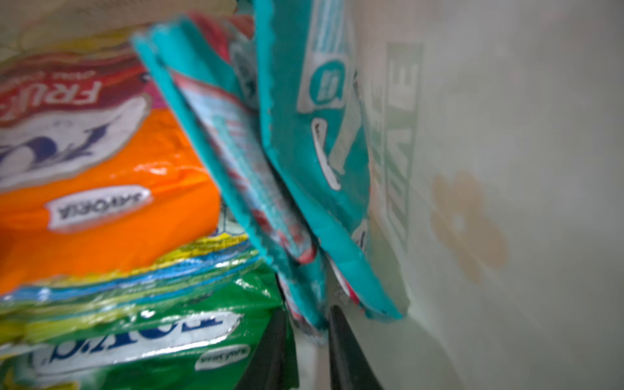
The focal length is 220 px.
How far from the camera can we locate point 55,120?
0.223 ft

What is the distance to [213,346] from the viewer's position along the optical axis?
0.112 meters

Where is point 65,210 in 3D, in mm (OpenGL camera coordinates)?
(-71, -5, -65)

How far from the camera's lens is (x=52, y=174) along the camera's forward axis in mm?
64

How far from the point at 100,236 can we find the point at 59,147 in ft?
0.090

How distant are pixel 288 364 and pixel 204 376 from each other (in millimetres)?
49

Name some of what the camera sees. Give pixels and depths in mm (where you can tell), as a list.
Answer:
- bag wall (506,152)
- teal packet (236,162)
- orange packet (118,210): 68 mm

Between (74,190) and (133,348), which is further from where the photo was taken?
(133,348)

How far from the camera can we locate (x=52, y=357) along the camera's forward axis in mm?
100

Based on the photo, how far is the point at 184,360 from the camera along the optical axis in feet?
0.362

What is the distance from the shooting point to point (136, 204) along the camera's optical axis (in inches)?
2.70

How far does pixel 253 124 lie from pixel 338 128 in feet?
0.138

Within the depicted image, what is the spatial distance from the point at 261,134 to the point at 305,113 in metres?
0.019

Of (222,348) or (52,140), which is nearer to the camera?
(52,140)

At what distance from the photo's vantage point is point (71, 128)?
0.068 metres

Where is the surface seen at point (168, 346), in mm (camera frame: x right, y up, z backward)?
(-69, -72, -110)

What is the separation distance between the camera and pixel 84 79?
77 millimetres
